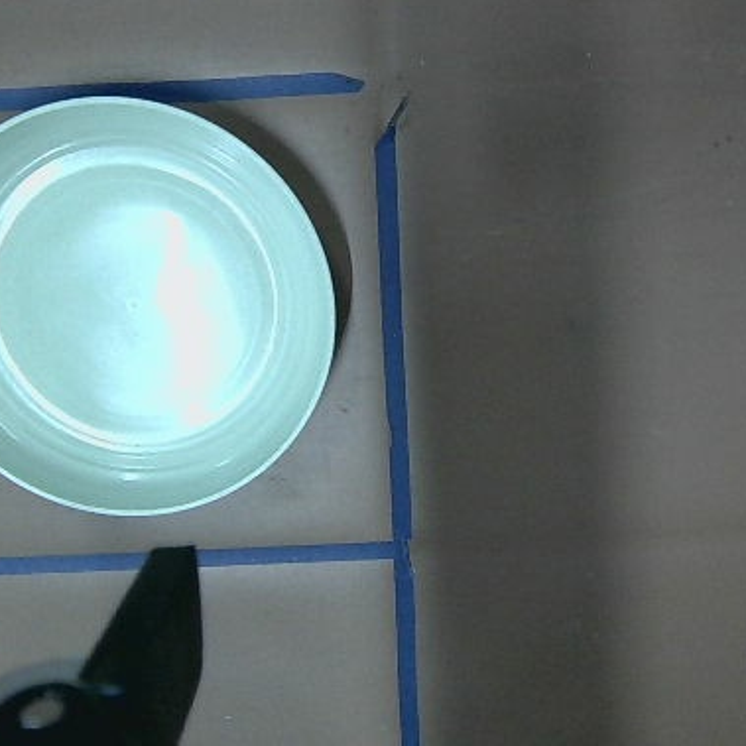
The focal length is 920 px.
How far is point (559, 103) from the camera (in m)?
0.423
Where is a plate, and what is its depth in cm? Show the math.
Position in the image: (123, 294)
Edges: (120, 99), (120, 514)
Span in the image = 514 - 99 = 415 px
True span ≈ 19.9 cm
Depth = focal length * true span / span in the image = 920 * 19.9 / 415 = 44.1 cm
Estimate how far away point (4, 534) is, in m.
0.478
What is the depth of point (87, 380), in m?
0.447
